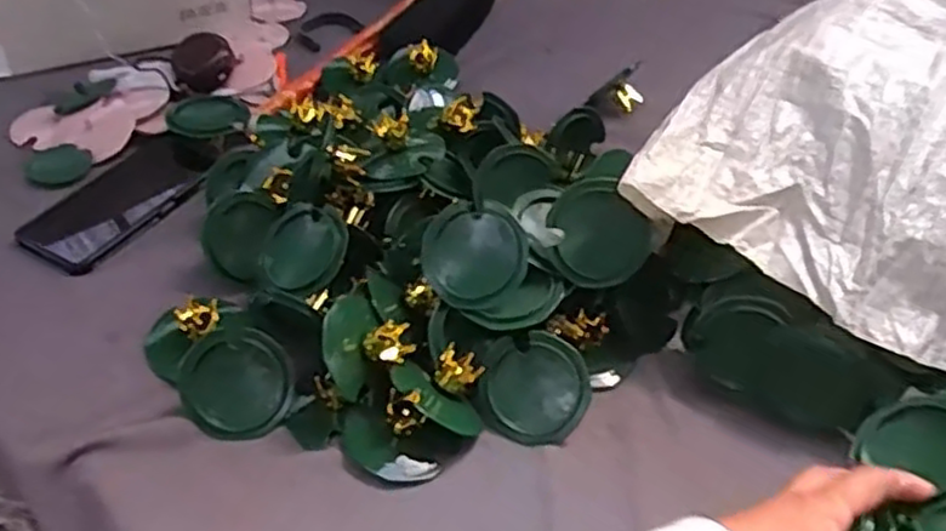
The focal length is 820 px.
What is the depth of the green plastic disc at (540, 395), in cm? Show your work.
Opposite edges: (475, 392), (592, 392)
True size ~ 7.9 cm
Size in the image = 592 - 475 = 117 px
Distance = focal length * true size / size in the image = 820 * 7.9 / 117 = 55.4 cm
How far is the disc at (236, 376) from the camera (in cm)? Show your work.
Opposite edges: (176, 382), (295, 382)
True size ~ 8.0 cm
Size in the image = 295 - 176 = 119 px
Distance = focal length * true size / size in the image = 820 * 8.0 / 119 = 55.1 cm
